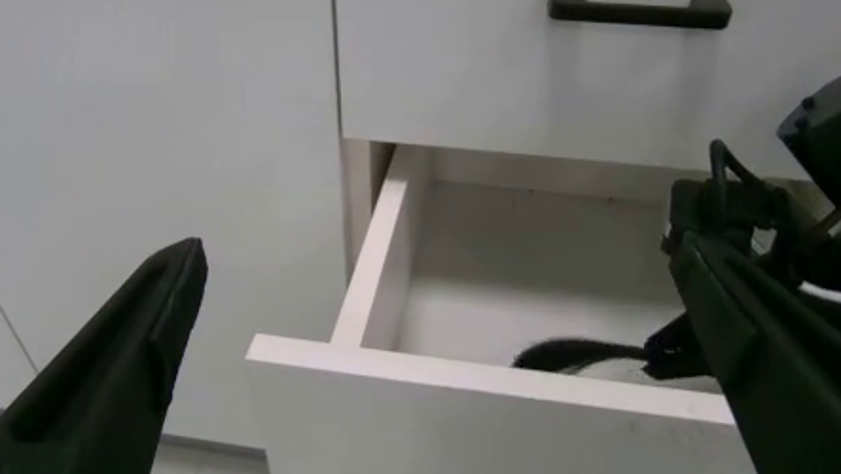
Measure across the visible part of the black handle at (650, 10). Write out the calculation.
Actual size ~ 10.1 cm
Edges: (548, 5), (729, 14)
Apparent size = sqrt((729 - 548)**2 + (14 - 5)**2) = 181 px
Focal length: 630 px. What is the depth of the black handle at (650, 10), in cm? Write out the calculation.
Depth = focal length * actual size / apparent size = 630 * 10.1 / 181 = 35.2 cm
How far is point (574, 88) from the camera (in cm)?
40.5
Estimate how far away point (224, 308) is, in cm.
58.3
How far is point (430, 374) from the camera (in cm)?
28.9
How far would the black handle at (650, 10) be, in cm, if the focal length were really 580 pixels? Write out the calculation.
Depth = focal length * actual size / apparent size = 580 * 10.1 / 181 = 32.4 cm
